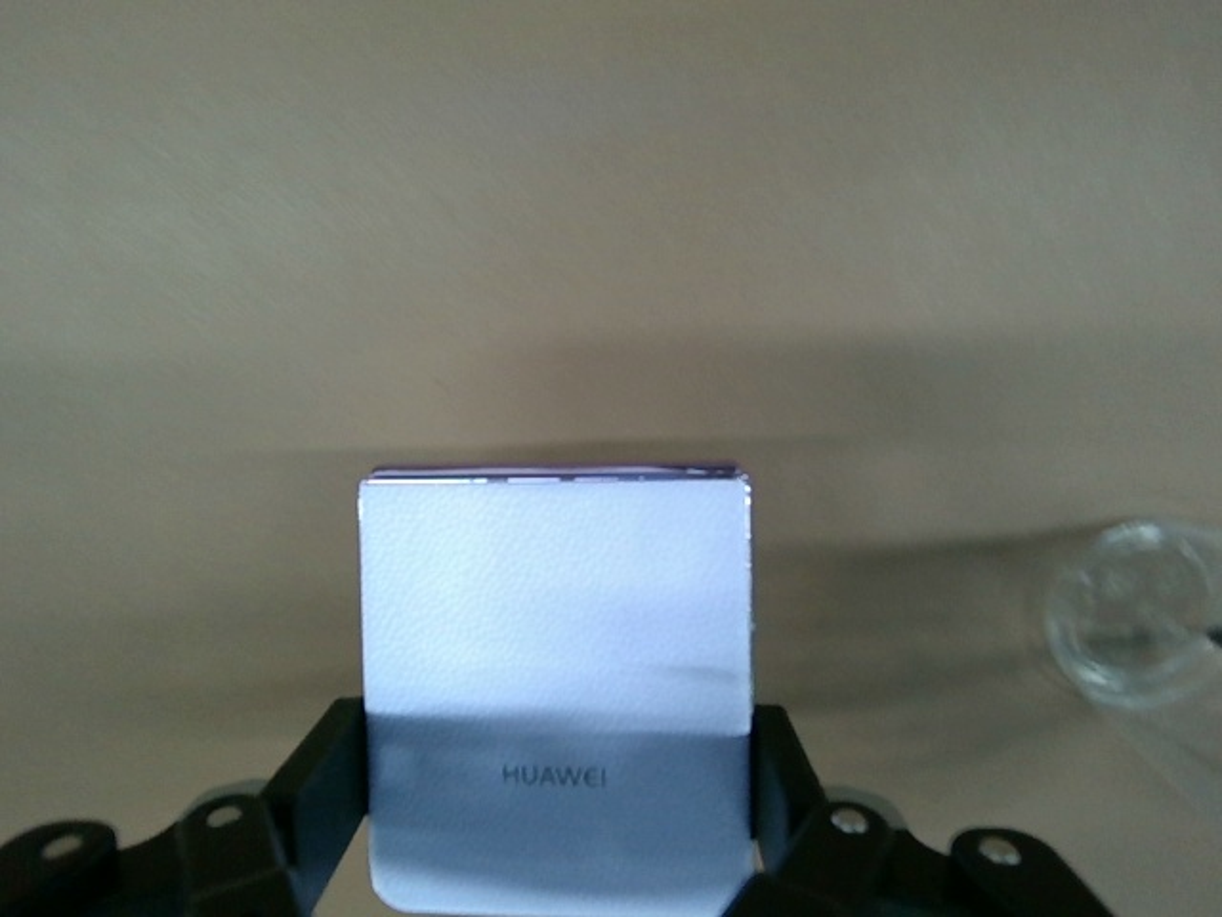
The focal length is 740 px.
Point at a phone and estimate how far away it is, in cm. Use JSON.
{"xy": [558, 612], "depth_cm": 13.5}
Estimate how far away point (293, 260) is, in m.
0.201
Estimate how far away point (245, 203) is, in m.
0.197
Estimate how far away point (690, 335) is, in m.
0.211
